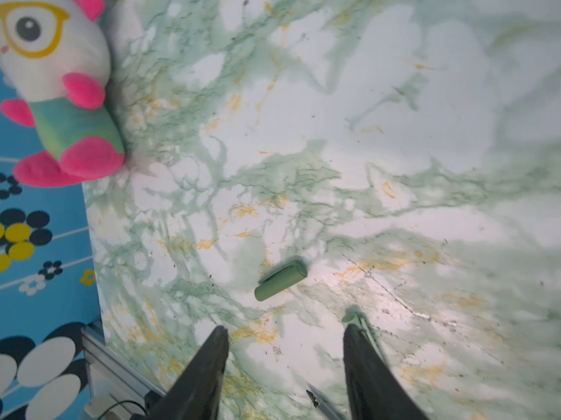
Given the stubby dark green cap at (x=279, y=279) and the point at (x=144, y=38), return the one closer to the camera.
The stubby dark green cap at (x=279, y=279) sits closer.
need distance the stubby dark green cap at (x=279, y=279) to the point at (x=383, y=369)
My estimate is 14.2 cm.
Which one is closer up, the point at (x=78, y=145) or the point at (x=525, y=202)?
Pretty sure it's the point at (x=525, y=202).
Is it the case that the point at (x=315, y=303) is closer to the camera than the point at (x=50, y=329)? (yes/no)
Yes.
